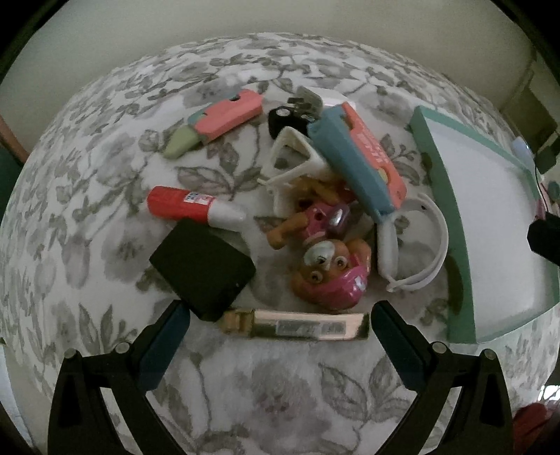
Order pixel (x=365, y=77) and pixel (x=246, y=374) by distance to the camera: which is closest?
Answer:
pixel (x=246, y=374)
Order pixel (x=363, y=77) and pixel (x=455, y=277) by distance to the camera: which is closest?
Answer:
pixel (x=455, y=277)
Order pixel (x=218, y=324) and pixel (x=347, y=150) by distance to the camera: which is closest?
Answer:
pixel (x=347, y=150)
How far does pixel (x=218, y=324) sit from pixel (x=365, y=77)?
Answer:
338 millimetres
